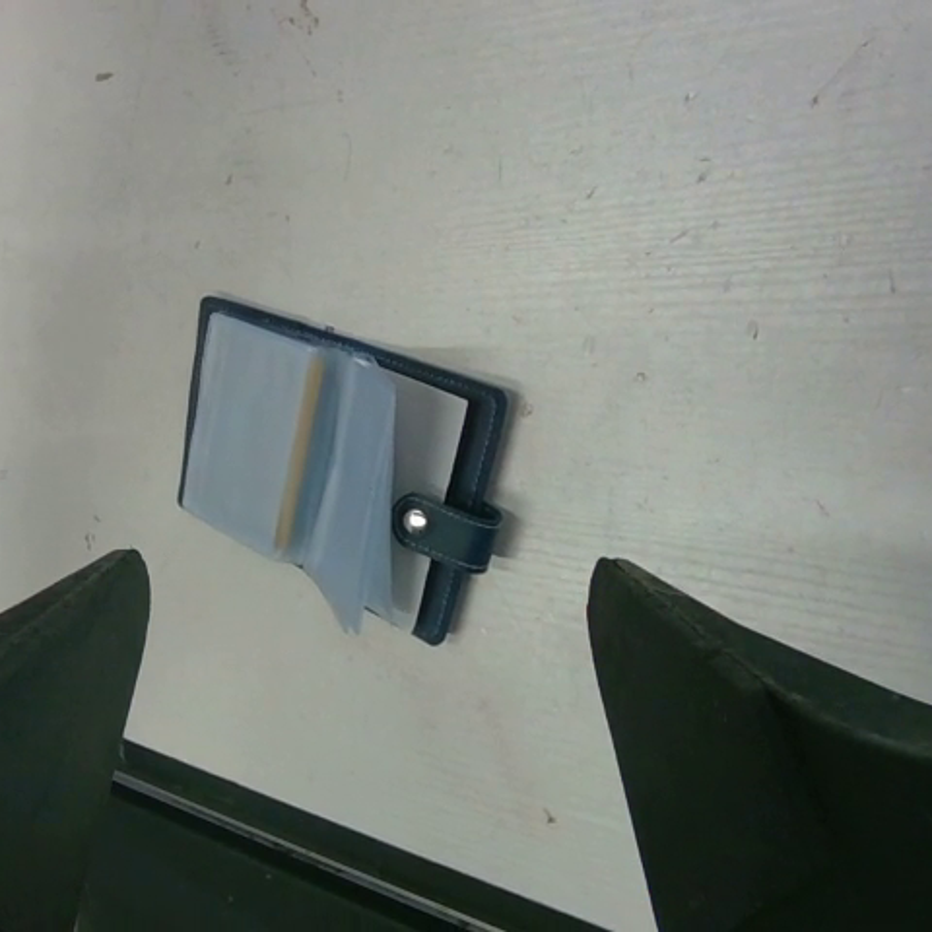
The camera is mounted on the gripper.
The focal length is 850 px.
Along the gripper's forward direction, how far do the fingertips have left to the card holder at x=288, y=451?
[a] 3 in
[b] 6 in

b

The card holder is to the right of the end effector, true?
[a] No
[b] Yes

a

